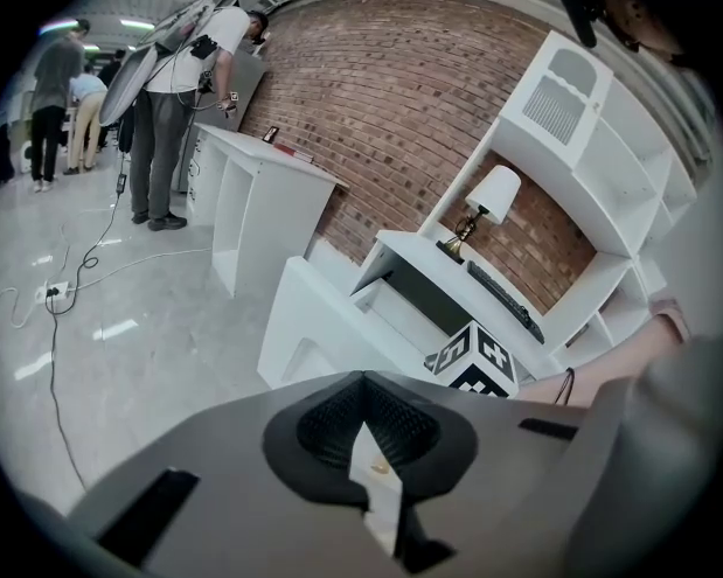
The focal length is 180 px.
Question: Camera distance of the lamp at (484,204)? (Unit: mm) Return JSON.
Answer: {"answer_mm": 480}

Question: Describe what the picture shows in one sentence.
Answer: A wide-angle view past a gripper shows a room with white furniture against a brick-patterned wall, a glossy floor with cables, and people standing in the background on the left.

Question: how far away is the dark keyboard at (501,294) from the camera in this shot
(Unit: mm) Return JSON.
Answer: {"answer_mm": 543}

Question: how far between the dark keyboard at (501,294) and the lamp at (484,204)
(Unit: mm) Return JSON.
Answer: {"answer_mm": 322}

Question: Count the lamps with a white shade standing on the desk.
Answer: There is one lamp with a white shade on the desk.

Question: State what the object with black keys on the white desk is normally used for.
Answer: It is normally used for typing text and commands into a computer.

